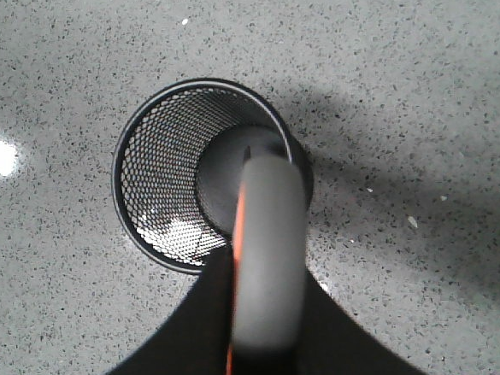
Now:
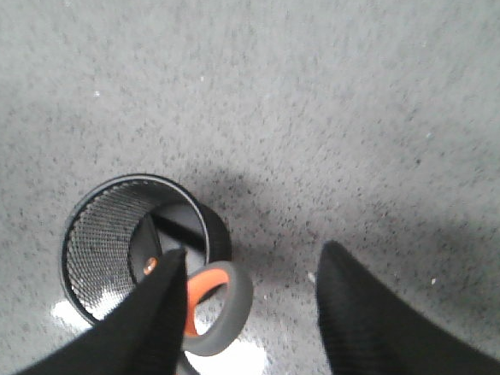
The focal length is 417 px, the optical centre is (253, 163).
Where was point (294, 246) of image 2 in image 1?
[392, 183]
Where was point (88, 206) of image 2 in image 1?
[147, 117]
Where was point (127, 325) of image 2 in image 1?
on the gripper
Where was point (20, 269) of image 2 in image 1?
[82, 192]
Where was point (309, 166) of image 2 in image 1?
[418, 85]
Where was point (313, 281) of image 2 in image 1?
[415, 227]
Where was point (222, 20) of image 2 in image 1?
out of view
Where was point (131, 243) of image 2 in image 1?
[197, 171]
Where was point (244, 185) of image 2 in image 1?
[331, 107]
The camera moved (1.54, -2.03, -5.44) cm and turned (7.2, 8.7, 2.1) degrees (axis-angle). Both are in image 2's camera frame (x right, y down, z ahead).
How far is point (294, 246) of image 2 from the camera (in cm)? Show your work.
In image 1: (392, 183)
Lens distortion: small
Without the rotation = (392, 183) rotated by (-7.2, -8.7, -2.1) degrees = (327, 231)
Disparity in x = 327 - 294 = 33 px
Pixels from centre = 327 - 253 = 74 px
Depth = (focal length × move right - pixels from centre × move ahead) / disparity = (417 × 1.54 - 74 × (-5.44)) / 33 = (642.18 - (-402.56)) / 33 = 1044.74 / 33 = 31.7 cm
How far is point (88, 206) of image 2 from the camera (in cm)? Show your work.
In image 1: (147, 117)
Lens distortion: small
Without the rotation = (147, 117) rotated by (-7.2, -8.7, -2.1) degrees = (76, 174)
Disparity in y = 174 - 206 = -32 px
Pixels from centre = 174 - 163 = 11 px
Depth = (focal length × move down - pixels from centre × move ahead) / disparity = (417 × (-2.03) - 11 × (-5.44)) / (-32) = (-846.51 - (-59.84)) / (-32) = -786.67 / (-32) = 24.6 cm
